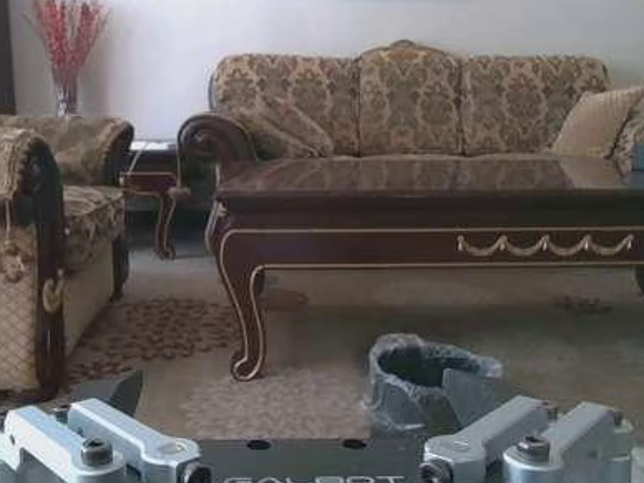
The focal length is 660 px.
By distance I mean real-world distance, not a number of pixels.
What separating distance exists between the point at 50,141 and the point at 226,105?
1.303m

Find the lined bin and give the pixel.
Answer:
(430, 380)

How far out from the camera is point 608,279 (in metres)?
2.756

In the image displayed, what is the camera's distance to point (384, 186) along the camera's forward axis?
1653mm

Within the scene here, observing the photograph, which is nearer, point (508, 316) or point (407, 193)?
point (407, 193)

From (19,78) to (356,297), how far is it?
2.317 meters

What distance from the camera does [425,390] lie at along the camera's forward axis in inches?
42.78

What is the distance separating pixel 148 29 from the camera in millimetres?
3451

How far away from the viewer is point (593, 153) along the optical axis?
10.132ft

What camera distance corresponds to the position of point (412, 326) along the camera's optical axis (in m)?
2.157

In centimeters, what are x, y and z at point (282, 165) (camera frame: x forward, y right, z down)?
(223.1, -13.8, -26.1)

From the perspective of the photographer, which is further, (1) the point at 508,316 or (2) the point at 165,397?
(1) the point at 508,316

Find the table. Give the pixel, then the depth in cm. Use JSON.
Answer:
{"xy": [505, 200], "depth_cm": 164.0}

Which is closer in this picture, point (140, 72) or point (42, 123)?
point (42, 123)

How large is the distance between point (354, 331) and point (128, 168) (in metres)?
1.322

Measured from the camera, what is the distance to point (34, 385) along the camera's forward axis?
1477mm

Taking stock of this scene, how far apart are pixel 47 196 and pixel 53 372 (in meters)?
0.424

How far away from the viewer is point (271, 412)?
154.1cm

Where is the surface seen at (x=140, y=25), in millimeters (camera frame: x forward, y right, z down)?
(3441, -987, -1171)
